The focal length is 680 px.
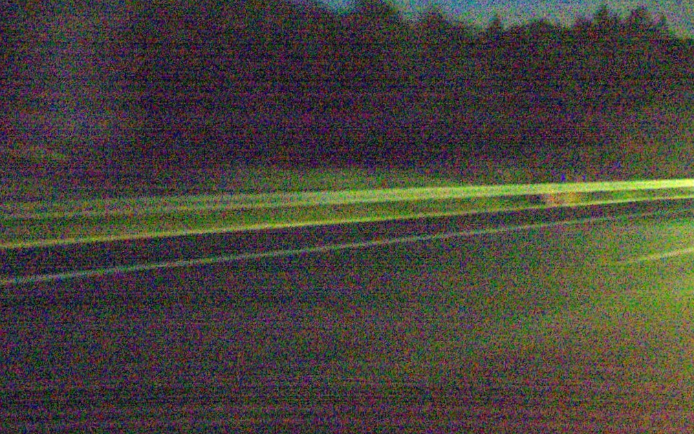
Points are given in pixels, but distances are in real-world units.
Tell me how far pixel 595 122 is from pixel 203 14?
27456 mm

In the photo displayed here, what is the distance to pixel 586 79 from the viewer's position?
2295 inches

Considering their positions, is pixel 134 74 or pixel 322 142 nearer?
pixel 134 74

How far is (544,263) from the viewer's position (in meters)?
10.1

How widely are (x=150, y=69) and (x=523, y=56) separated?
3477 centimetres

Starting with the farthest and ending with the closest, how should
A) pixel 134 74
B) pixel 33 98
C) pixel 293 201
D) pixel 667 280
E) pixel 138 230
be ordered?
pixel 134 74 > pixel 33 98 > pixel 293 201 > pixel 138 230 > pixel 667 280

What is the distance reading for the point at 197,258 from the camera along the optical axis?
10008 mm

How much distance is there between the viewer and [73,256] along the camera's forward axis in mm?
9956

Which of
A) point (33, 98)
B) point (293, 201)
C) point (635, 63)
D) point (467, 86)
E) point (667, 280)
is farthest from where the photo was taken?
point (635, 63)

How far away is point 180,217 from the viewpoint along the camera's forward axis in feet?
45.6

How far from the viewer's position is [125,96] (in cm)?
2511

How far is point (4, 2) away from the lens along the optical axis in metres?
25.1

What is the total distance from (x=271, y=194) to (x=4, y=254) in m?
6.21

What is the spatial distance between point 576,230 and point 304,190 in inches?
235

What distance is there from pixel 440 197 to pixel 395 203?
1.93 meters

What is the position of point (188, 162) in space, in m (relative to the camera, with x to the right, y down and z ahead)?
(-5.54, -1.83, 23.49)

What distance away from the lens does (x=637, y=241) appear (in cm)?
1294

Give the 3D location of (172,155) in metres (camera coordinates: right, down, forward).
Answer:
(-5.99, -2.02, 23.02)

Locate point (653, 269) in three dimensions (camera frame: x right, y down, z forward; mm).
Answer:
(4224, 679, 9830)

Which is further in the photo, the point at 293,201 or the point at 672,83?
the point at 672,83

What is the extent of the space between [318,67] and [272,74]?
8.76 feet

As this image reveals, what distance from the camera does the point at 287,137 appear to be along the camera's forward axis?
29.1 metres

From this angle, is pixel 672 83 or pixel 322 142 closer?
pixel 322 142
